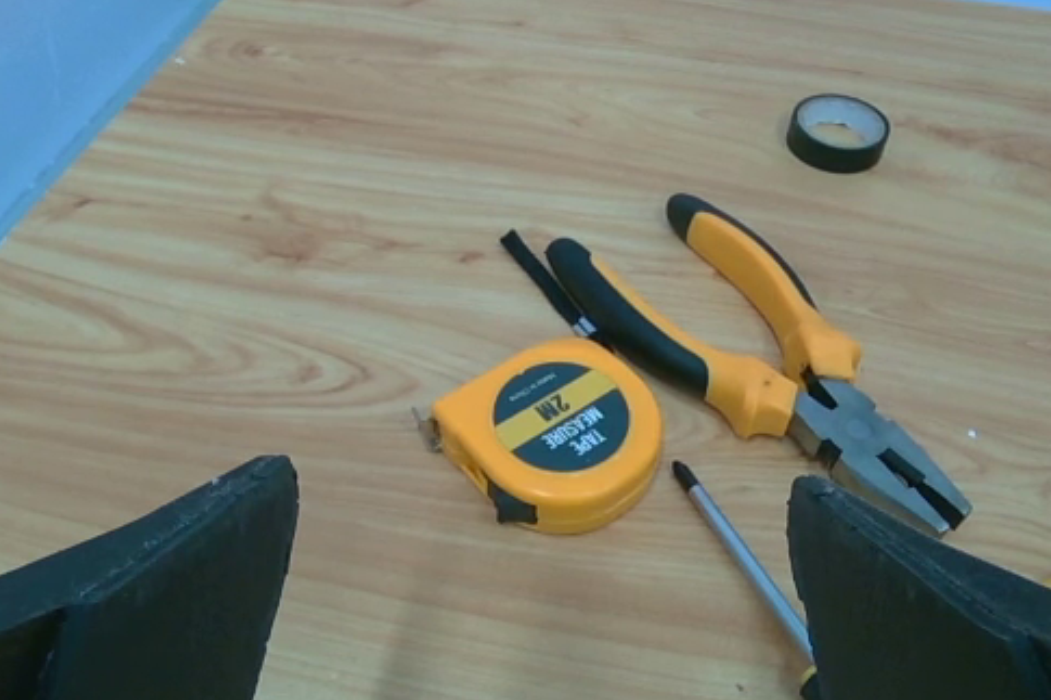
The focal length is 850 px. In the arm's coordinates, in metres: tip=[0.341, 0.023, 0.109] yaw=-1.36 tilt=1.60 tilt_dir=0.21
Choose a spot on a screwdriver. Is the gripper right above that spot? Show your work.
Screwdriver: at (727, 532)
Going straight down, the gripper lands at: (531, 696)
Gap right in the picture: about 0.055 m
Gap up in the picture: about 0.048 m
Picture right, in the arm's axes = (cos(yaw), sin(yaw)) = (cos(-1.36), sin(-1.36)) = (0.209, -0.978)
Picture up, in the arm's axes = (-sin(yaw), cos(yaw)) = (0.978, 0.209)
Move = gap right * picture right + gap up * picture up = 0.055 * (0.209, -0.978) + 0.048 * (0.978, 0.209) = (0.058, -0.044) m
New position = tip + move = (0.341, 0.023) + (0.058, -0.044) = (0.399, -0.021) m
Length of the move = sqrt(0.058^2 + (-0.044)^2) = 0.073 m
Lined up (within 0.02 m)? 0.073 >= 0.02, so no
